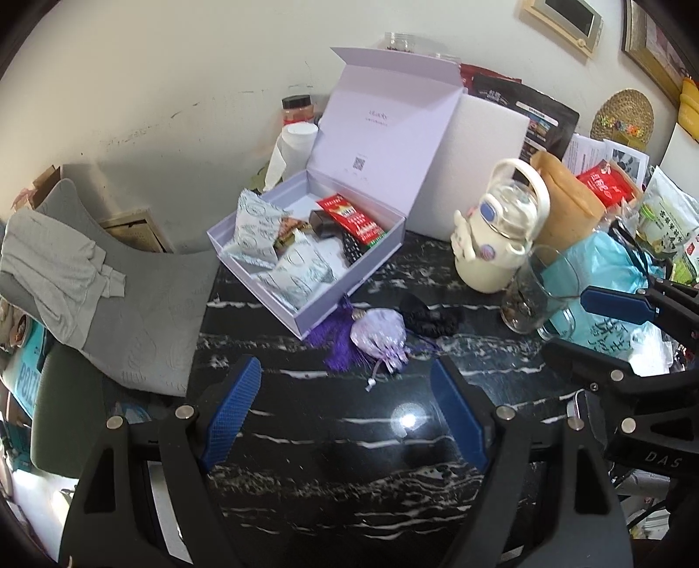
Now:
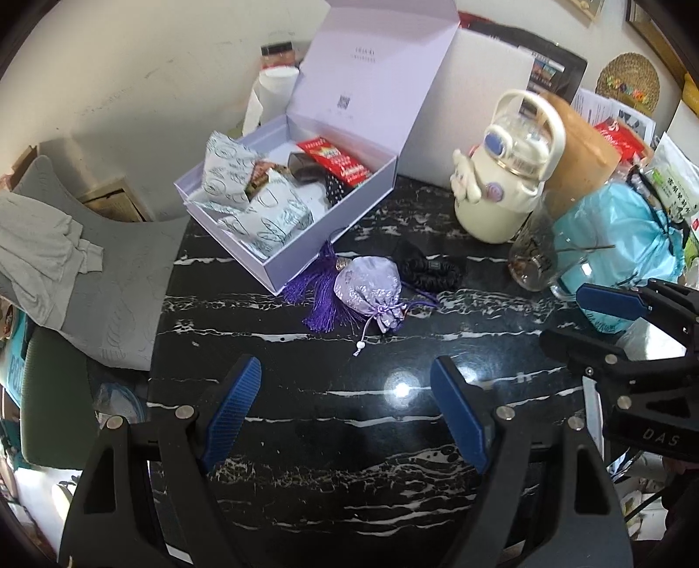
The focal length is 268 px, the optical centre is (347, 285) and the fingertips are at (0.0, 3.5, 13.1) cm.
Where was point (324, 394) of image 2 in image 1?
[340, 421]
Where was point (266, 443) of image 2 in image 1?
[291, 460]
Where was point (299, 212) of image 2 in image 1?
[322, 270]
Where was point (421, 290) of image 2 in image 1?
[423, 336]
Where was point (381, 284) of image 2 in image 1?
[389, 333]
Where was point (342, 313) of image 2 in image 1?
[357, 355]
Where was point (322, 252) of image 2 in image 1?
[340, 303]
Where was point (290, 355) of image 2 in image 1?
[313, 389]
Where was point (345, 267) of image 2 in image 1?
[360, 318]
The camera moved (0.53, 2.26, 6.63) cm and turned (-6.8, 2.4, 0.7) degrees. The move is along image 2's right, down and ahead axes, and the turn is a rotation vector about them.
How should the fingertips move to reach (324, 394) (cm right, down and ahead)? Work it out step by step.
In image 1: (340, 421)
Lens distortion: too large to triangulate
Depth by eye ≈ 27.3 cm
Right of the camera ≈ -2.5 cm
Down from the camera ≈ 11.8 cm
Offset = (right, down, depth) − fingertips = (-2.5, 11.8, 27.3) − (0.0, 3.5, 13.1) = (-2.5, 8.3, 14.2) cm
Is that point where the fingertips would close? no
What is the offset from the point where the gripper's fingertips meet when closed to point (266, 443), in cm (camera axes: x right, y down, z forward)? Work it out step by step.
In image 1: (291, 460)
Lens distortion: too large to triangulate
Depth by eye ≈ 25.0 cm
Right of the camera ≈ -9.1 cm
Down from the camera ≈ 17.5 cm
Offset = (right, down, depth) − fingertips = (-9.1, 17.5, 25.0) − (0.0, 3.5, 13.1) = (-9.1, 14.0, 11.9) cm
Is that point where the fingertips would close? no
